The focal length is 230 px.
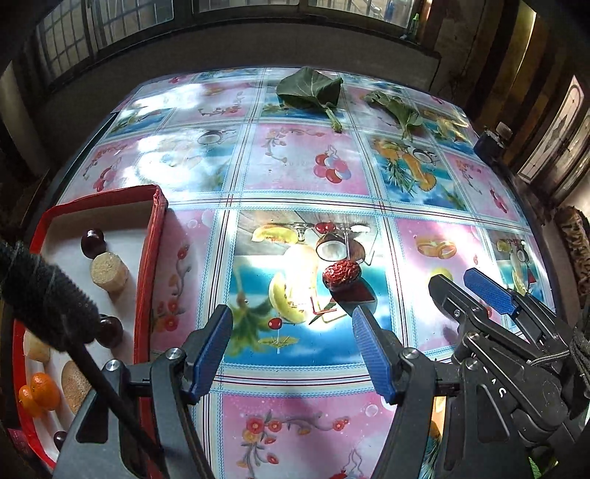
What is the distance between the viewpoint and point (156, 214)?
15.5 centimetres

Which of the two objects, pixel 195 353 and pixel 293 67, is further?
pixel 293 67

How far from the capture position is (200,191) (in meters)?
0.205

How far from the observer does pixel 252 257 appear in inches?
6.90

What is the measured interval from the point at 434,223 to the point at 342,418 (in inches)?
7.99

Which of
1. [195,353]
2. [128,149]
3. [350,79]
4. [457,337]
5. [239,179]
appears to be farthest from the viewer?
[350,79]

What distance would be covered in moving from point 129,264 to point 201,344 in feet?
0.441

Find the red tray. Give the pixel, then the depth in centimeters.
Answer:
(149, 258), 14.0 centimeters

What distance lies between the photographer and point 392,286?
170 millimetres

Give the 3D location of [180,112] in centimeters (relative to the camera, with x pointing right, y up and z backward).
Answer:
(-18.0, 22.0, -28.6)

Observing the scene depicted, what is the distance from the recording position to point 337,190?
0.214 meters

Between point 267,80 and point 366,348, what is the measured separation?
0.436m

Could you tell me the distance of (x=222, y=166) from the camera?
8.78 inches

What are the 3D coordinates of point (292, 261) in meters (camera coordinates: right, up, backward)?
(0.000, -0.010, -0.175)

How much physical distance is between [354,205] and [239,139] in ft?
0.522

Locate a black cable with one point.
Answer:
(55,306)

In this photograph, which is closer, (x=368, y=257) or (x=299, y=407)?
(x=299, y=407)

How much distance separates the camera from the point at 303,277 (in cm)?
17.0

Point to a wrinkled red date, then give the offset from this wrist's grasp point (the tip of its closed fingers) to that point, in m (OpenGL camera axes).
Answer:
(341, 275), offset (0.034, 0.017, -0.022)

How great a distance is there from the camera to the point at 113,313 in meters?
0.139
